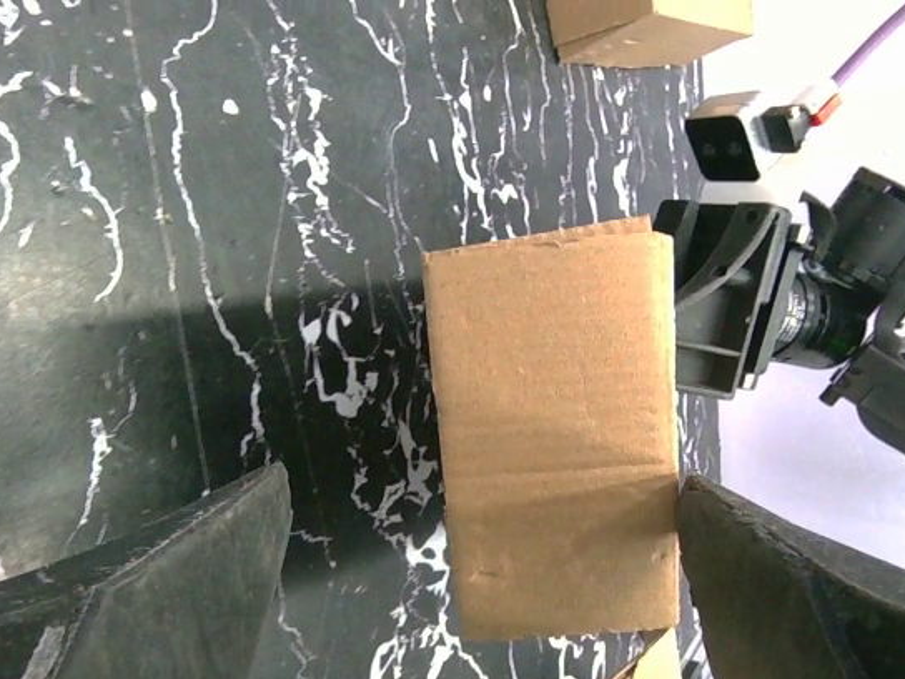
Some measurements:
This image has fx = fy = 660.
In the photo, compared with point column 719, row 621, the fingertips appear higher.
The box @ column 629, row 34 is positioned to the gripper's right.
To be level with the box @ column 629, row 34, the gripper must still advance 32 centimeters.
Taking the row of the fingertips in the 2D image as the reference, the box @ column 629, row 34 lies above it.
